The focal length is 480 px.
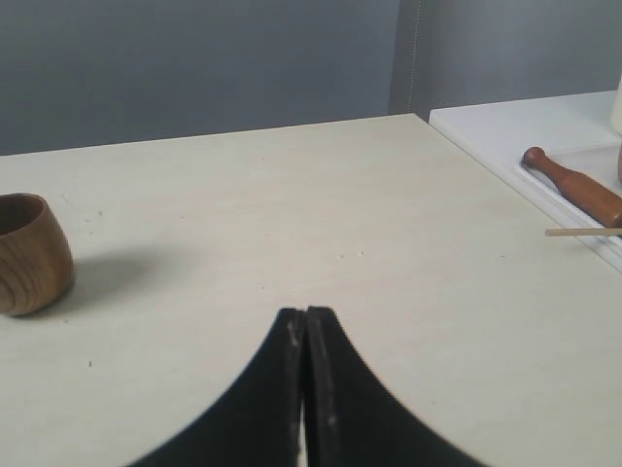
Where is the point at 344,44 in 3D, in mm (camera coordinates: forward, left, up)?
(929, -67, 328)

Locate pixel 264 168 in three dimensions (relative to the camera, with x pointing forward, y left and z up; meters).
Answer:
(0.577, 0.054, 0.055)

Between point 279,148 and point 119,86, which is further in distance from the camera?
point 119,86

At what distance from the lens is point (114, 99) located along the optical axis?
0.84 m

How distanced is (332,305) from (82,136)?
2.201 feet

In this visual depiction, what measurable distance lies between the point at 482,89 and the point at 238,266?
0.87 metres

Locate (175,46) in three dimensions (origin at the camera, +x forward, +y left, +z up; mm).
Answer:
(830, 231, 289)

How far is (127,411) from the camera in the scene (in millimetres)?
303

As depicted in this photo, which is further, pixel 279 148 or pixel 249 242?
pixel 279 148

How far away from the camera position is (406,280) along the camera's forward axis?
40.4 centimetres

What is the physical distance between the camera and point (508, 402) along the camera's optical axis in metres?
0.31

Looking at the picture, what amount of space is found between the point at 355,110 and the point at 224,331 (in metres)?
0.74

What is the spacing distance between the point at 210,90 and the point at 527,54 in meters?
0.71

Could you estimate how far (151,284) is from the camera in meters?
0.40

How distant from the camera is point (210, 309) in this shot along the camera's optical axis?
377 mm

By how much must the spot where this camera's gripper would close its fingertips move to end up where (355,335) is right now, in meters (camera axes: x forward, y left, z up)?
(0.234, -0.034, -0.057)

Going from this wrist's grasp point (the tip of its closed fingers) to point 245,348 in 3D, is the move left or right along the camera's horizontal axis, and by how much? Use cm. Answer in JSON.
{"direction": "left", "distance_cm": 4.6}

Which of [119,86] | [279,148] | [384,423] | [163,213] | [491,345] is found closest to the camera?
[384,423]

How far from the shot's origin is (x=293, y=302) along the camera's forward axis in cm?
38.4

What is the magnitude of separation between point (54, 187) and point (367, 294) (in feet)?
1.24

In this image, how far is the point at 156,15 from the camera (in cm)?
79.8

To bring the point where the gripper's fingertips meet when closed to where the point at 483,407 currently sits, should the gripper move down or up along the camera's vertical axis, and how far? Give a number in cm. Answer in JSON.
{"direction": "down", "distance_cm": 8.9}

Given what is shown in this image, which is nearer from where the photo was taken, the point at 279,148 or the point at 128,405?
the point at 128,405

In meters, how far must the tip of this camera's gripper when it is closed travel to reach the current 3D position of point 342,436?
0.06

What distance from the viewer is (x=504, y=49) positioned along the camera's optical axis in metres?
1.06

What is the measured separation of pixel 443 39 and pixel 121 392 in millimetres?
923

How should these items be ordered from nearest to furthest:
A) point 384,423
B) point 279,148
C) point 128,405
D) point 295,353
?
point 384,423 → point 295,353 → point 128,405 → point 279,148
